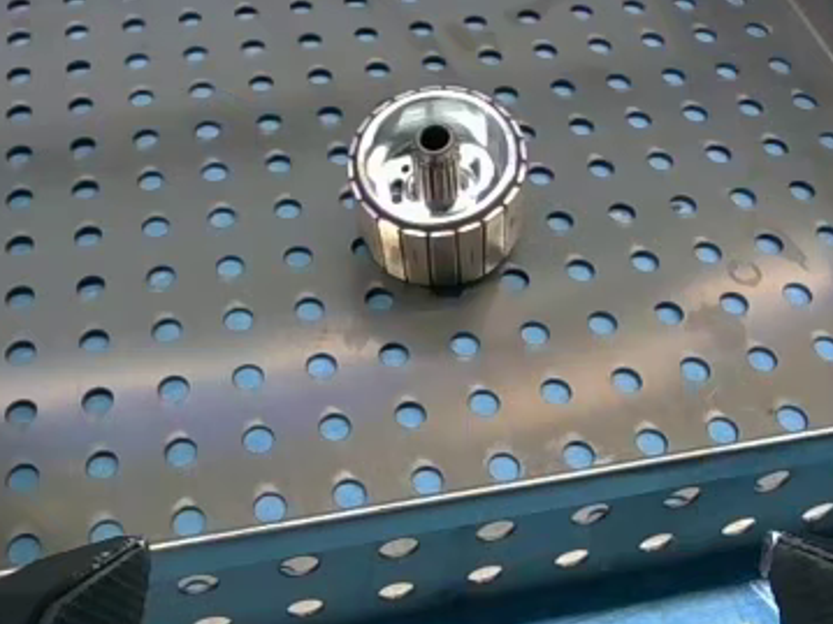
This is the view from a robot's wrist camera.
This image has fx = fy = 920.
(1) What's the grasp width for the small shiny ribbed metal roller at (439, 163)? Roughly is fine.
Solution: 4 centimeters
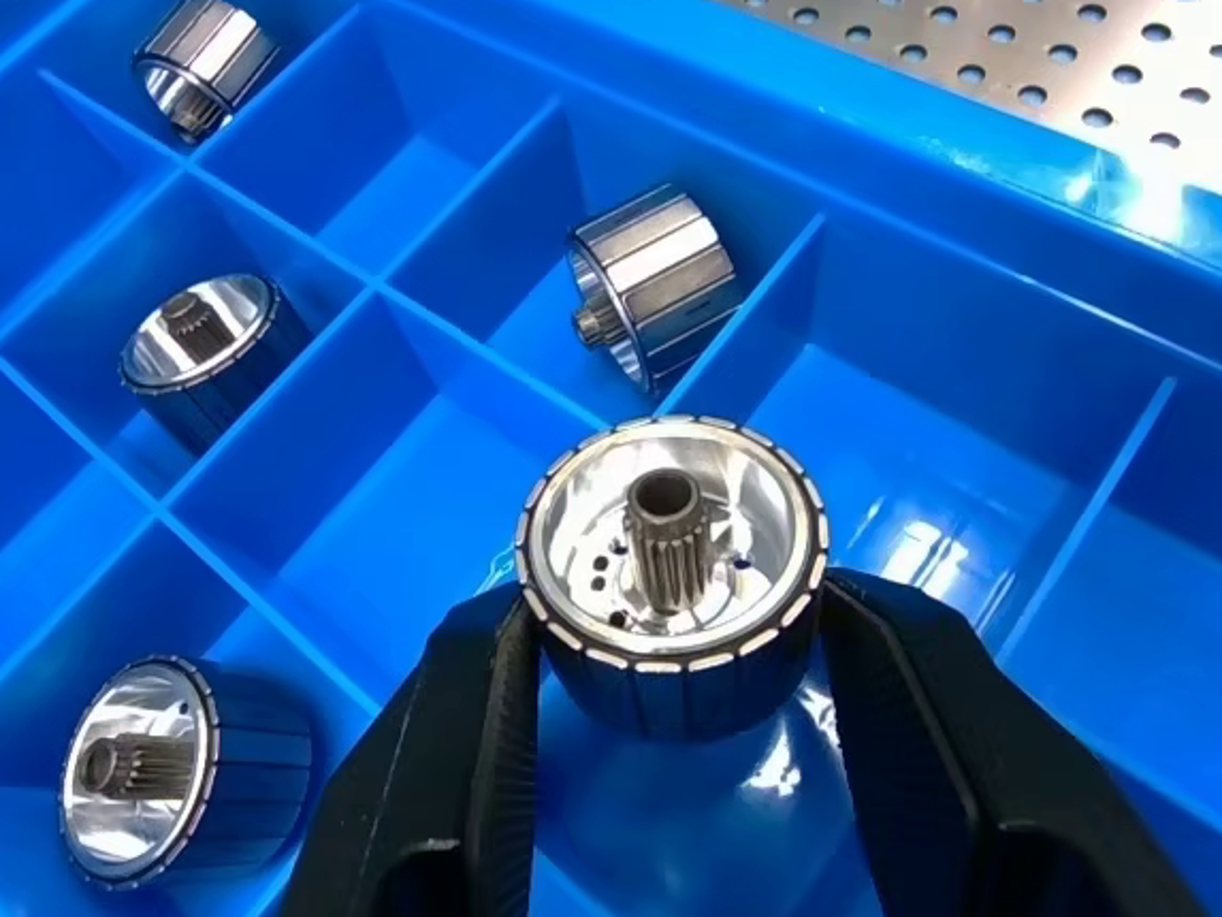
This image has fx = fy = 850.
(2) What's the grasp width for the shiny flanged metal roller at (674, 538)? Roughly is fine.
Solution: 4 centimeters
